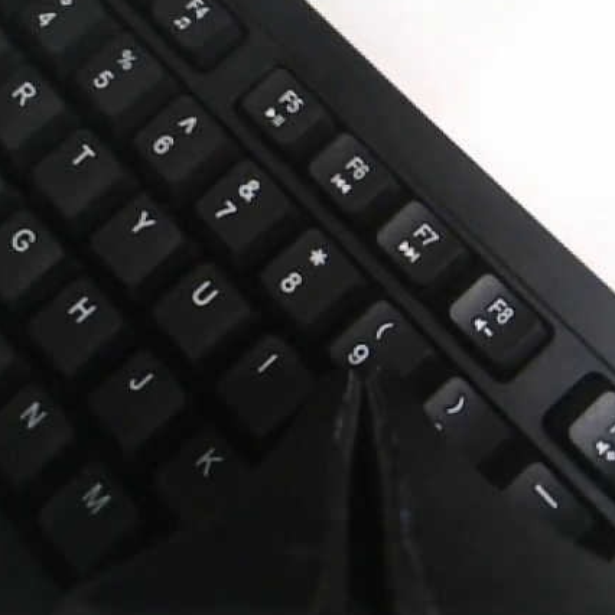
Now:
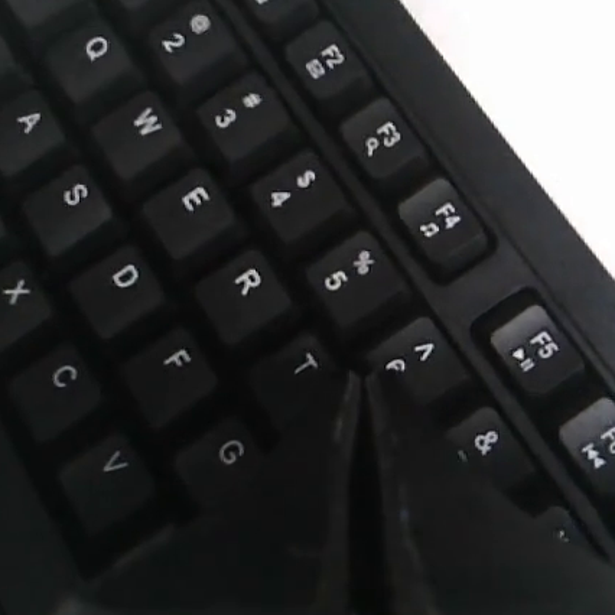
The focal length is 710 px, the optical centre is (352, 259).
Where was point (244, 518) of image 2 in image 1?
on the gripper
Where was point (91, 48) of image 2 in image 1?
out of view
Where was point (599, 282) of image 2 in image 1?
[338, 47]
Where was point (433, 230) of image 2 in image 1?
[186, 22]
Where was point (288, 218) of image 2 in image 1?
[56, 34]
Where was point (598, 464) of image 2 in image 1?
[345, 190]
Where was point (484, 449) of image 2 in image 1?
[247, 197]
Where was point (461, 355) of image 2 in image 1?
[224, 128]
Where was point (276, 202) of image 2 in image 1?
[44, 22]
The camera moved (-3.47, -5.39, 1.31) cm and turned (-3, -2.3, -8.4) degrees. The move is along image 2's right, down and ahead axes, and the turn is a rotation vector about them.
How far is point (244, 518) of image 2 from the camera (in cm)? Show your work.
In image 1: it moves with the camera, so can't triangulate
Depth: about 7.0 cm
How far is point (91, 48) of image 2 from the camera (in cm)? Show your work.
In image 1: out of view, so can't triangulate
Depth: about 14.2 cm
